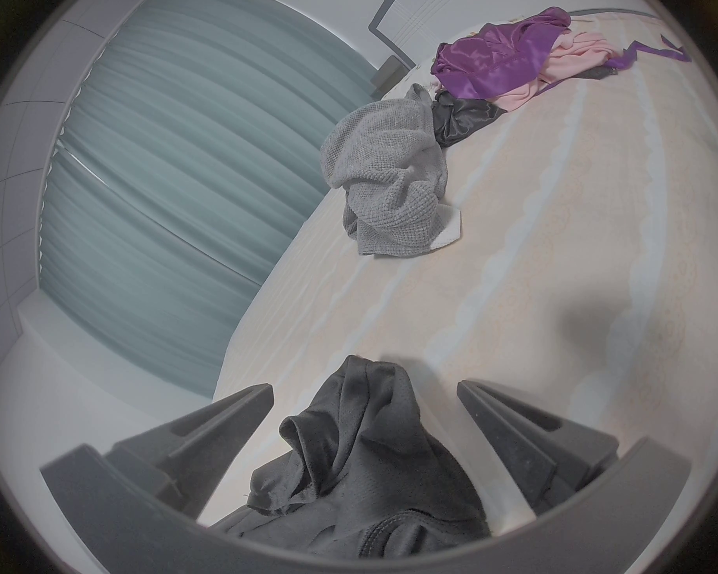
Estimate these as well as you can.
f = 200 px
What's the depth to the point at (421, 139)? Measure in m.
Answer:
0.187 meters from the camera.
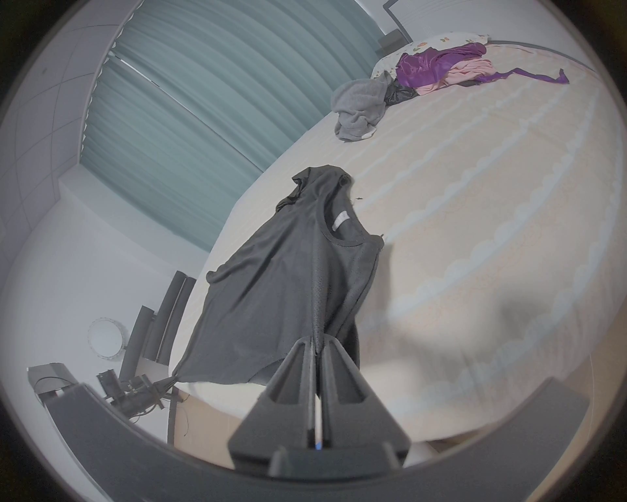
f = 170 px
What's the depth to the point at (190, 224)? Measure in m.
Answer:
1.968 meters from the camera.
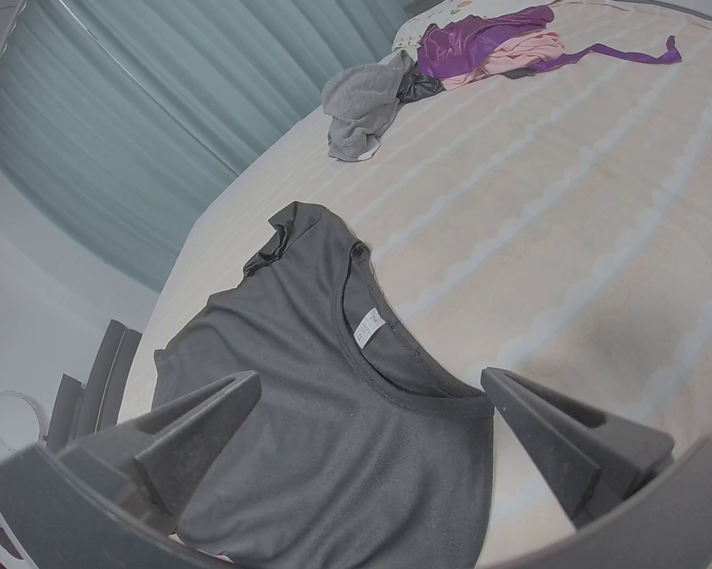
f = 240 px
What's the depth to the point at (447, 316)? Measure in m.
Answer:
0.173 meters from the camera.
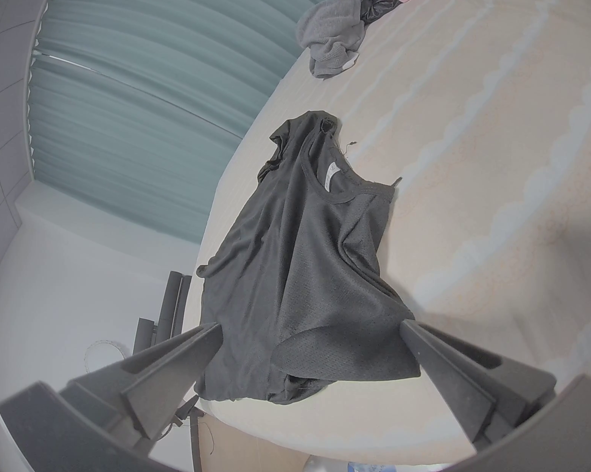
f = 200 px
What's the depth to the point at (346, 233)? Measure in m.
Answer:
0.150 meters from the camera.
